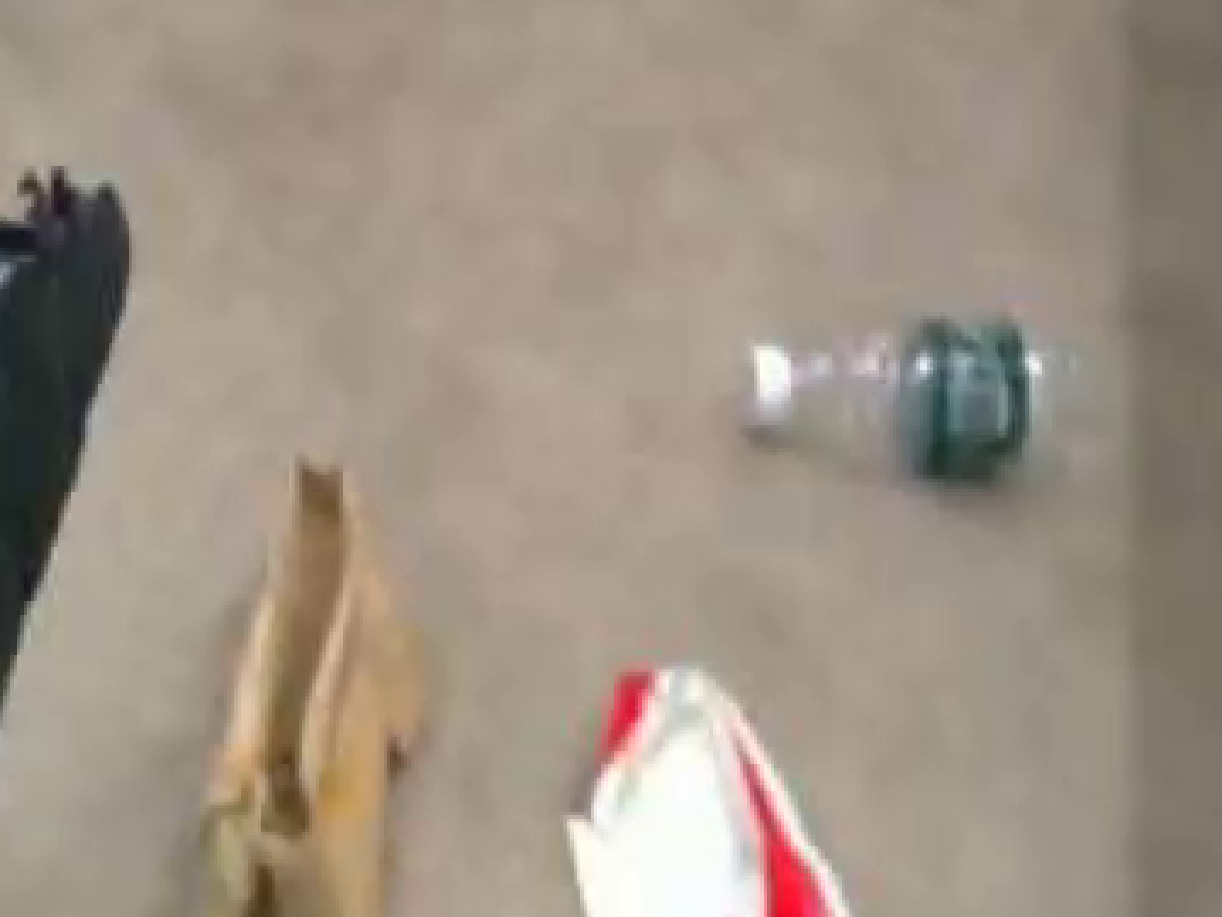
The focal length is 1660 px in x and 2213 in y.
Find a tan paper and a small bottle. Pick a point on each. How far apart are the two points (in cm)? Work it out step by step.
Tan paper: pixel (334, 684), depth ~ 64.2 cm
Small bottle: pixel (945, 395), depth ~ 87.4 cm
Difference across the image ~ 28.4 cm
Depth difference = 87.4 - 64.2 = 23.2 cm
Straight-line distance = sqrt(difference across the image**2 + depth difference**2) = sqrt(28.4**2 + 23.2**2) = 36.7 cm
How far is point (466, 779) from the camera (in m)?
0.69
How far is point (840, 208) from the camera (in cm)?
108.9
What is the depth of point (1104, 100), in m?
1.29
